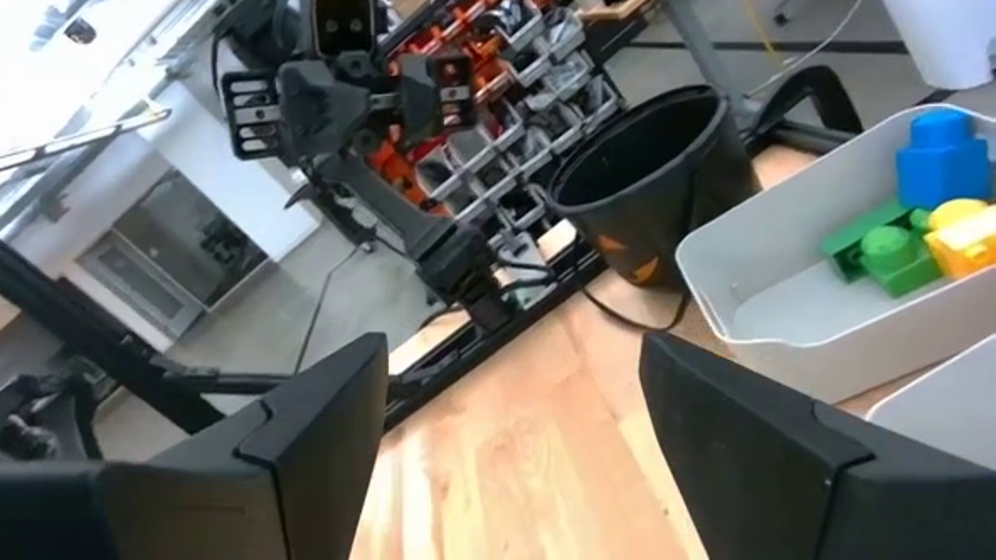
teleop check: sideways distance from claw to the blue block at (x=946, y=170)?
[A] 11.3 inches right [B] 11.3 inches left
A
If the gripper were to line up with the yellow plastic block at (x=959, y=243), would it shift left or right?
[A] right [B] left
A
